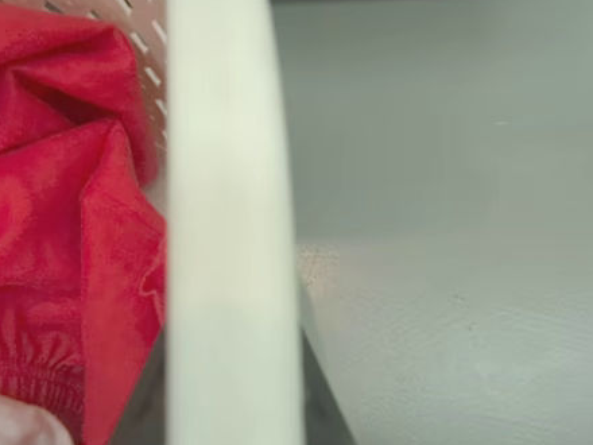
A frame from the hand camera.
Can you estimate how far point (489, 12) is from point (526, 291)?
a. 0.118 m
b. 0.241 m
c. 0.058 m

a

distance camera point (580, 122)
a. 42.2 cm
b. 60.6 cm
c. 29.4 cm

c

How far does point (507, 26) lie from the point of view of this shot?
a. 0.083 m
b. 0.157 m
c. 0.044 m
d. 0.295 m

d

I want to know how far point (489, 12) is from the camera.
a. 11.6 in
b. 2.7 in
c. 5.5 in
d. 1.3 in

a

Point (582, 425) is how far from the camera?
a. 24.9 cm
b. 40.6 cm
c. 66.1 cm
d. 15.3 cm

a

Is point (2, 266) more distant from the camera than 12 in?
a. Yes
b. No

b

